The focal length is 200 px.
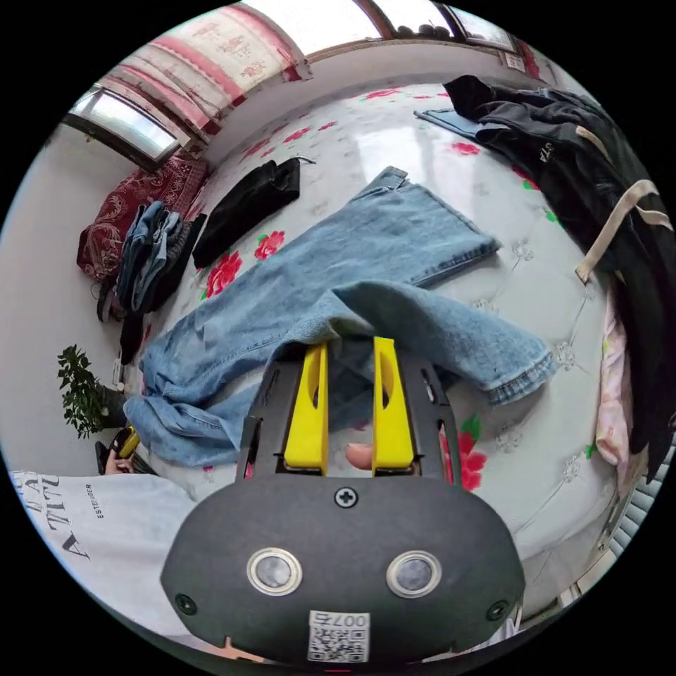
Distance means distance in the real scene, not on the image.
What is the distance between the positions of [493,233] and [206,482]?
0.661 metres

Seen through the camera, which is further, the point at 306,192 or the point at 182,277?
the point at 182,277

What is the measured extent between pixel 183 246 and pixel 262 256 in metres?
0.475

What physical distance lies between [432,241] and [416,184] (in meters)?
0.132

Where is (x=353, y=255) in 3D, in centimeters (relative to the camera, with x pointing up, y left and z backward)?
(12.9, -1.9, -26.8)

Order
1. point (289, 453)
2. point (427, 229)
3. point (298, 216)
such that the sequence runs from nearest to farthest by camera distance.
point (289, 453)
point (427, 229)
point (298, 216)

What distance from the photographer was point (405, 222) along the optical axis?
0.246m

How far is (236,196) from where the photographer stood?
395 millimetres

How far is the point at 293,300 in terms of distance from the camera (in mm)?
289

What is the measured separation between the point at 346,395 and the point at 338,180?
430 mm

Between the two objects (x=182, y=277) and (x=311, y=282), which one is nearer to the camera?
(x=311, y=282)

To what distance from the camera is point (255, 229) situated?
16.30 inches

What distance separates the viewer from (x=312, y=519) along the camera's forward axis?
3.9 centimetres

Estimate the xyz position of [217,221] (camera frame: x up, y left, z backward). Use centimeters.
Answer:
(32.7, 32.4, -40.5)

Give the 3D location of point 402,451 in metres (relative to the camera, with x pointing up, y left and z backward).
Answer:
(-0.037, -0.022, -0.061)

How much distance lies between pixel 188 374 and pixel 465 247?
21.86 inches

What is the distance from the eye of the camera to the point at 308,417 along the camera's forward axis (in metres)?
0.074

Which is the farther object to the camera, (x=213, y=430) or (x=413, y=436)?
(x=213, y=430)

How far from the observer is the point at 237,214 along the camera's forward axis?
1.248 feet

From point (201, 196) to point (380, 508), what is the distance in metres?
1.613

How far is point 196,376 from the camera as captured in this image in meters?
0.349

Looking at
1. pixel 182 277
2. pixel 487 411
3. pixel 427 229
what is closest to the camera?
pixel 487 411

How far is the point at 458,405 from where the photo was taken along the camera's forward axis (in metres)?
0.179
